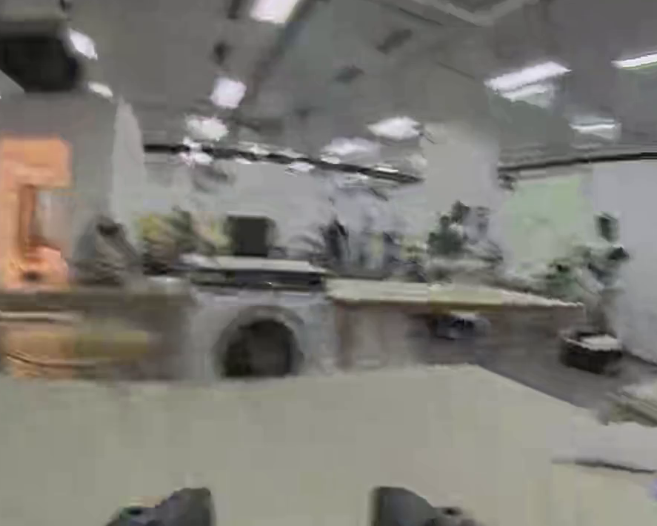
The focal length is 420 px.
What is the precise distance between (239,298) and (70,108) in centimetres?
576.6

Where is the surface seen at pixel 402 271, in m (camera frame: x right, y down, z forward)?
(1.315, 0.139, 7.431)

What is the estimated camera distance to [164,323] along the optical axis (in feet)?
5.638

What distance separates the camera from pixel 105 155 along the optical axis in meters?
5.681

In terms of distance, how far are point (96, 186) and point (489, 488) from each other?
6450 millimetres

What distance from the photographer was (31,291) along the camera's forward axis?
138.7cm

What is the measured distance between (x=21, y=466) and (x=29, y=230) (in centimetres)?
627.0

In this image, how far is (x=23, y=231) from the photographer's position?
5.260 m

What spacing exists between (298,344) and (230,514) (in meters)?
1.229

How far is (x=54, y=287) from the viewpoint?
149.6 centimetres

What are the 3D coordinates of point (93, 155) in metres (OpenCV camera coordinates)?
(-3.484, -1.714, 5.608)

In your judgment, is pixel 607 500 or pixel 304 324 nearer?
pixel 607 500

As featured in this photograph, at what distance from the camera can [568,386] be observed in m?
3.371

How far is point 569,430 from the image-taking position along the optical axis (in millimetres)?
830

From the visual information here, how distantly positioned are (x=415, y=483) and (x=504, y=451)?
0.838 feet

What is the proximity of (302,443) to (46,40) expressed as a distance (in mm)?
5587

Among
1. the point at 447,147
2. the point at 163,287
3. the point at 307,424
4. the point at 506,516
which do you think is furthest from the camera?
the point at 447,147

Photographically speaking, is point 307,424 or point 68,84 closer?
point 307,424

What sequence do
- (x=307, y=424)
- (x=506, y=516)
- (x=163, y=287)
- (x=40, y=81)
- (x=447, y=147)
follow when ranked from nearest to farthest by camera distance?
(x=506, y=516), (x=307, y=424), (x=163, y=287), (x=40, y=81), (x=447, y=147)

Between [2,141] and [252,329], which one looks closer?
[252,329]

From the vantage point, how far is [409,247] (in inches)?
294.89

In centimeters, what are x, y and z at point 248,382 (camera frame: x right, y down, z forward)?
(-21.9, 33.0, 111.6)

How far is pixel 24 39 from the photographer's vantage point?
12.520 ft
